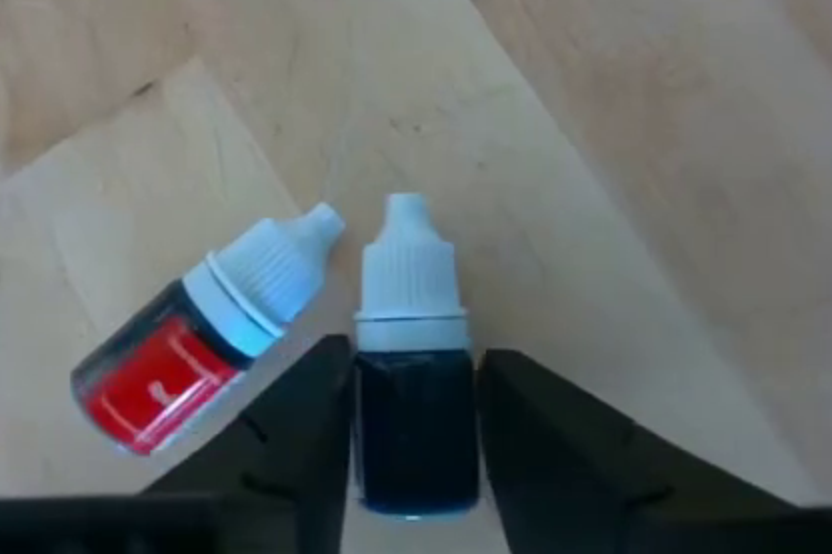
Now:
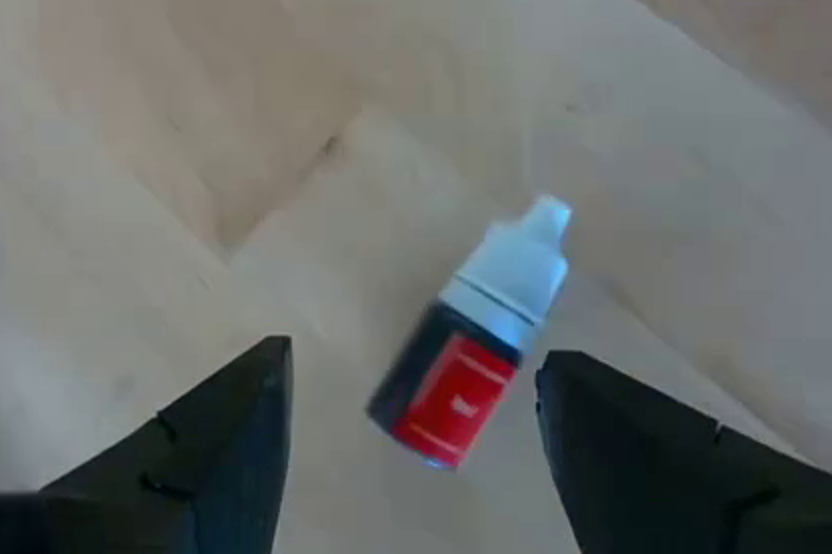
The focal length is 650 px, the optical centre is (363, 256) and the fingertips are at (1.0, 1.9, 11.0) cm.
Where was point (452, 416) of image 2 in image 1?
[147, 401]
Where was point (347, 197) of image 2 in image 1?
[146, 147]
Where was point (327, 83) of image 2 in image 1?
[164, 23]
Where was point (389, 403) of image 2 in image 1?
[91, 371]
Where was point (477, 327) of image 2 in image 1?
[202, 319]
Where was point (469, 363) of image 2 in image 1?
[179, 351]
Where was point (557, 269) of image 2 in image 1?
[311, 281]
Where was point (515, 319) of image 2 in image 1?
[245, 321]
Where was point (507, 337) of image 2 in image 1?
[231, 337]
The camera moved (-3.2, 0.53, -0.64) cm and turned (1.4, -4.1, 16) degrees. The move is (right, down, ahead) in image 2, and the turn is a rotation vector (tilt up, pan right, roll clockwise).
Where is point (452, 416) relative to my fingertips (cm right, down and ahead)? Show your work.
Match in image 1: (147, 401)
Lens distortion: small
Corrected for the turn = (147, 401) rotated by (-1.4, 4.1, -16) degrees = (245, 462)
Shift in x = 245 - 452 = -207 px
Pixels from centre = 245 - 363 = -118 px
Depth = (focal length * move right - pixels from centre * move ahead) / shift = (650 * (-3.2) - (-118) * (-0.64)) / (-207) = (-2080 - 75.52) / (-207) = -2155.52 / (-207) = 10.4 cm
Right of the camera = (x - centre x) * depth / focal length = (452 - 363) * 10.4 / 650 = 1.4 cm
Down from the camera = (y - centre y) * depth / focal length = (416 - 256) * 10.4 / 650 = 2.6 cm
From the fingertips = (right, down, depth) - fingertips = (1.4, 2.6, 10.4) - (1.0, 1.9, 11.0) = (0.4, 0.7, -0.6) cm
If I closed now, would that point be between the fingertips? yes
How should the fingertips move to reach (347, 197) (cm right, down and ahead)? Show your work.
Match in image 1: (146, 147)
Lens distortion: small
Corrected for the turn = (146, 147) rotated by (-1.4, 4.1, -16) degrees = (178, 221)
Shift in x = 178 - 347 = -169 px
Pixels from centre = 178 - 363 = -185 px
Depth = (focal length * move right - pixels from centre * move ahead) / shift = (650 * (-3.2) - (-185) * (-0.64)) / (-169) = (-2080 - 118.4) / (-169) = -2198.4 / (-169) = 13.0 cm
Right of the camera = (x - centre x) * depth / focal length = (347 - 363) * 13.0 / 650 = -0.3 cm
Down from the camera = (y - centre y) * depth / focal length = (197 - 256) * 13.0 / 650 = -1.2 cm
From the fingertips = (right, down, depth) - fingertips = (-0.3, -1.2, 13.0) - (1.0, 1.9, 11.0) = (-1.3, -3.1, 2.0) cm
If I closed now, would that point be between the fingertips? no
